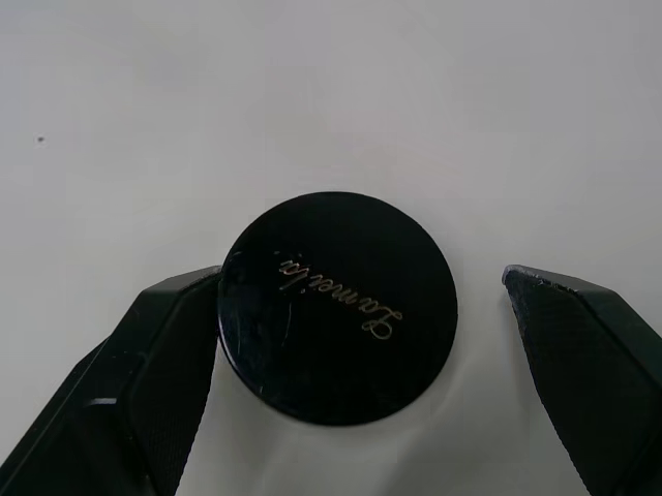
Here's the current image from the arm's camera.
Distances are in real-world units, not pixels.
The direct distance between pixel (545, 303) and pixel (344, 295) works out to 4.1 cm.
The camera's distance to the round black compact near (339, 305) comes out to 8.4 cm.
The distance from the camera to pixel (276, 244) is 8.9 cm.
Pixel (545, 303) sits 8.2 cm from the camera.
